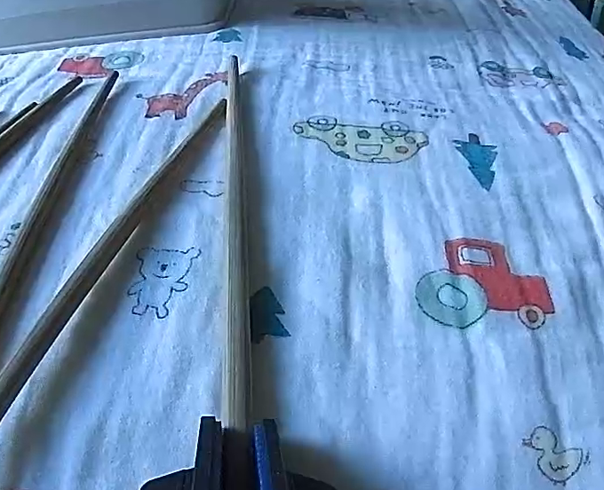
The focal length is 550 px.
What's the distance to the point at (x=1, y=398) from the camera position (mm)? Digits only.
124

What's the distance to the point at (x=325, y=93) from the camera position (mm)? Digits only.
234

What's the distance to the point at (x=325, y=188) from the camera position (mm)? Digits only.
190

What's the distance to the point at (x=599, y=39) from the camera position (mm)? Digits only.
324

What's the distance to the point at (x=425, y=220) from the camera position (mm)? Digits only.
182

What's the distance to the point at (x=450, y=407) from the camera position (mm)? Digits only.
135

